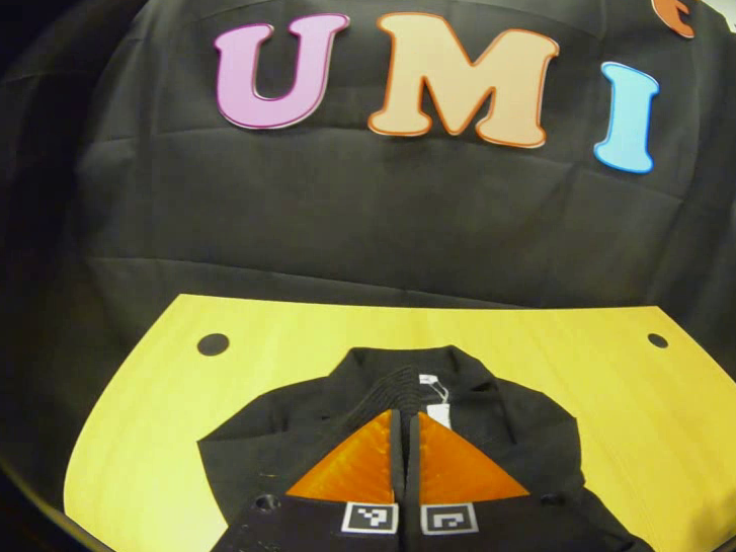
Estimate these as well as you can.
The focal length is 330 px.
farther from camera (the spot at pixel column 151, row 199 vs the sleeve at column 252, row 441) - The spot at pixel column 151, row 199
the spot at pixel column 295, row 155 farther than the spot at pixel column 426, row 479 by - 19 inches
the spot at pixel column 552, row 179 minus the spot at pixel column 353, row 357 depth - 4 inches
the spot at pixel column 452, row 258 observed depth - 25 inches
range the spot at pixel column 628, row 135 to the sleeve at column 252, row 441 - 33 inches
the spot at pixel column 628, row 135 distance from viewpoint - 17 inches
